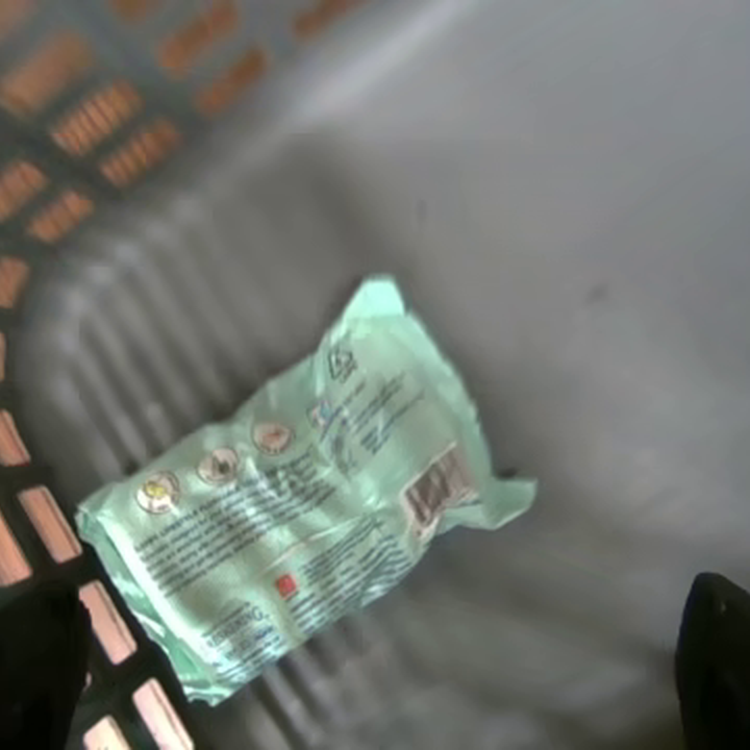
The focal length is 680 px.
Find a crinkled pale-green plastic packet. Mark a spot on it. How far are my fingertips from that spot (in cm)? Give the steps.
Where the fingertips would meet: pixel (342, 616), depth ≈ 9.5 cm
Crinkled pale-green plastic packet: pixel (273, 523), depth ≈ 19.8 cm
Ahead = object depth - fingertip depth = 19.8 - 9.5 = 10.3 cm
Right of the fingertips ≈ -2.1 cm
Down from the fingertips ≈ 0.9 cm
Total distance = √(ahead² + right² + down²) = √(10.3² + (-2.1)² + 0.9²) = 10.6 cm
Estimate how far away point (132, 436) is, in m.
0.240
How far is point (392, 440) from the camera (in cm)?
20.0
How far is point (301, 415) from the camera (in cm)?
20.8
